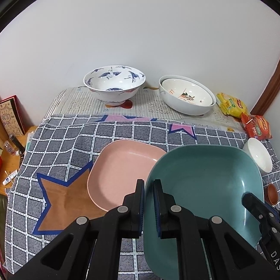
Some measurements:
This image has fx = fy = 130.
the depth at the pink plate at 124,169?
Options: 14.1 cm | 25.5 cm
25.5 cm
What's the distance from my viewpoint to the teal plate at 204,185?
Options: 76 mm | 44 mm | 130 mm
130 mm
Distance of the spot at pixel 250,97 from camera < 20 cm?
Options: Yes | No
No
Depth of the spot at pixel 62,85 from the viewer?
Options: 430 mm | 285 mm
430 mm
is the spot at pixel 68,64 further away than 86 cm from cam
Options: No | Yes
No
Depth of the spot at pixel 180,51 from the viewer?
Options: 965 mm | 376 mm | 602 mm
376 mm
